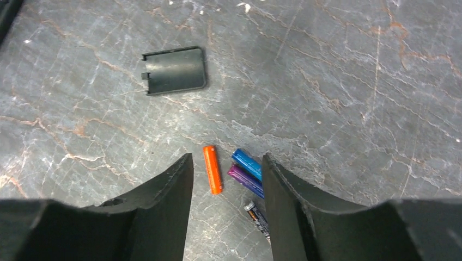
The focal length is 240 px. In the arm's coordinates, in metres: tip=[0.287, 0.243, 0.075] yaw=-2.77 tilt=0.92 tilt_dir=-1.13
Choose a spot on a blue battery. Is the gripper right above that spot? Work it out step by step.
Blue battery: pixel (248, 163)
Where the gripper would land: (234, 152)
Error right in the picture: about 0.012 m
Error up in the picture: about -0.010 m
Picture right, in the arm's axes = (cos(yaw), sin(yaw)) = (cos(-2.77), sin(-2.77)) = (-0.932, -0.363)
Picture up, in the arm's axes = (-sin(yaw), cos(yaw)) = (0.363, -0.932)
Move = error right * picture right + error up * picture up = 0.012 * (-0.932, -0.363) + (-0.010) * (0.363, -0.932) = (-0.015, 0.005) m
Target = tip + move = (0.287, 0.243) + (-0.015, 0.005) = (0.272, 0.248) m
Distance to move = sqrt((-0.015)^2 + 0.005^2) = 0.016 m
Lined up (within 0.02 m)? 0.016 < 0.02, so yes
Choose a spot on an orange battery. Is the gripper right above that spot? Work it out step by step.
Orange battery: pixel (212, 169)
Where the gripper would land: (234, 152)
Error right in the picture: about -0.019 m
Error up in the picture: about -0.015 m
Picture right, in the arm's axes = (cos(yaw), sin(yaw)) = (cos(-2.77), sin(-2.77)) = (-0.932, -0.363)
Picture up, in the arm's axes = (-sin(yaw), cos(yaw)) = (0.363, -0.932)
Move = error right * picture right + error up * picture up = -0.019 * (-0.932, -0.363) + (-0.015) * (0.363, -0.932) = (0.012, 0.021) m
Target = tip + move = (0.287, 0.243) + (0.012, 0.021) = (0.299, 0.264) m
Distance to move = sqrt(0.012^2 + 0.021^2) = 0.024 m
Lined up (within 0.02 m)? 0.024 >= 0.02, so no
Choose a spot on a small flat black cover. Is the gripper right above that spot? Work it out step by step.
Small flat black cover: pixel (175, 69)
Where the gripper would land: (234, 152)
Error right in the picture: about -0.055 m
Error up in the picture: about 0.076 m
Picture right, in the arm's axes = (cos(yaw), sin(yaw)) = (cos(-2.77), sin(-2.77)) = (-0.932, -0.363)
Picture up, in the arm's axes = (-sin(yaw), cos(yaw)) = (0.363, -0.932)
Move = error right * picture right + error up * picture up = -0.055 * (-0.932, -0.363) + 0.076 * (0.363, -0.932) = (0.079, -0.051) m
Target = tip + move = (0.287, 0.243) + (0.079, -0.051) = (0.366, 0.192) m
Distance to move = sqrt(0.079^2 + (-0.051)^2) = 0.094 m
Lined up (within 0.02 m)? 0.094 >= 0.02, so no
